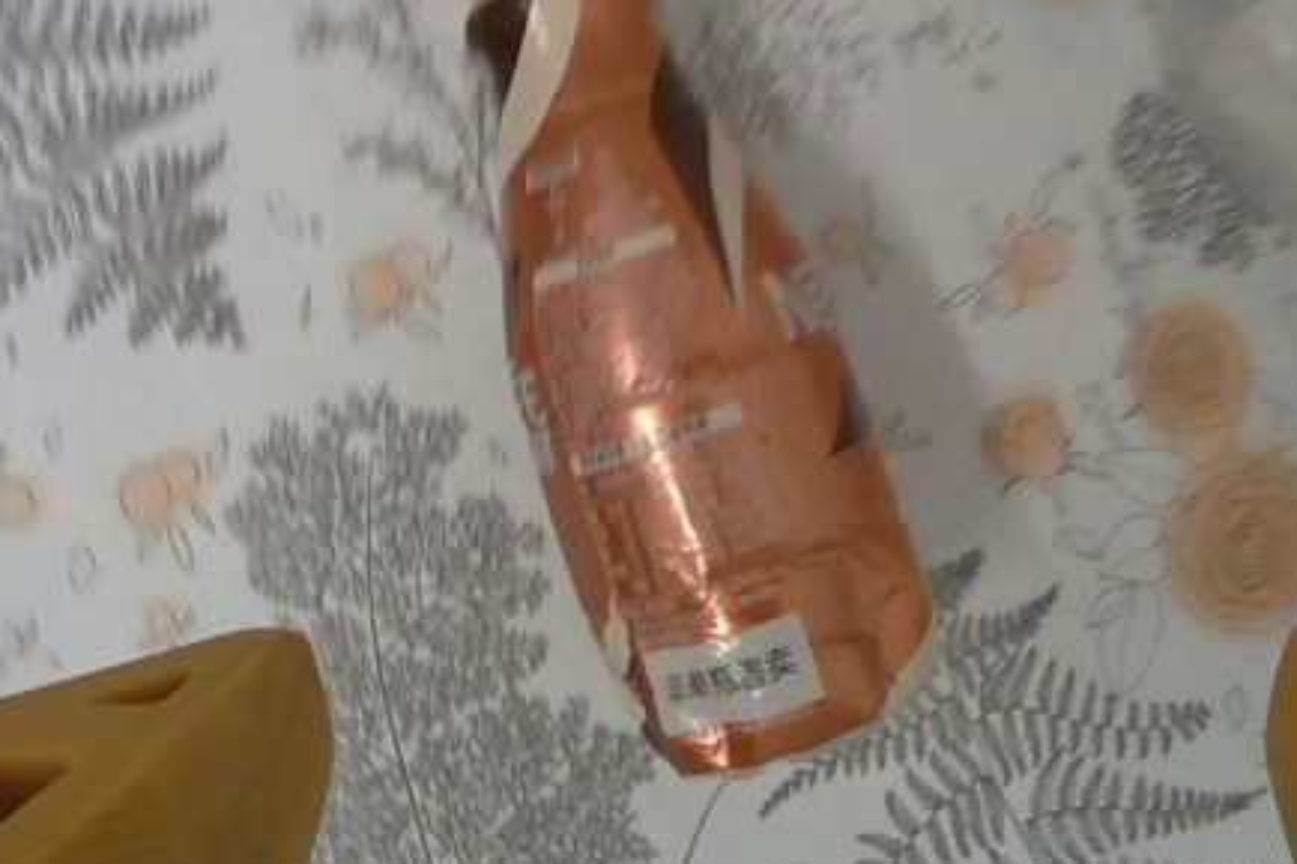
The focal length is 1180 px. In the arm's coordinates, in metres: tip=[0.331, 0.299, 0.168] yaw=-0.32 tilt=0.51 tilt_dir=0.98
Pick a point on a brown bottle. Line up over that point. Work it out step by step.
Brown bottle: pixel (685, 470)
Spot straight below the gripper: (713, 493)
Gap right in the image ≈ -0.004 m
Gap up in the image ≈ 0.004 m
Image right, in the arm's axes = (cos(yaw), sin(yaw)) = (cos(-0.32), sin(-0.32)) = (0.949, -0.315)
Image up, in the arm's axes = (-sin(yaw), cos(yaw)) = (0.315, 0.949)
Move = gap right × image right + gap up × image up = -0.004 × (0.949, -0.315) + 0.004 × (0.315, 0.949) = (-0.003, 0.005) m
Target = tip + move = (0.331, 0.299) + (-0.003, 0.005) = (0.328, 0.304) m
Distance to move = √((-0.003)² + 0.005²) = 0.006 m
Lined up before moving (within 0.02 m)? 0.006 < 0.02, so yes
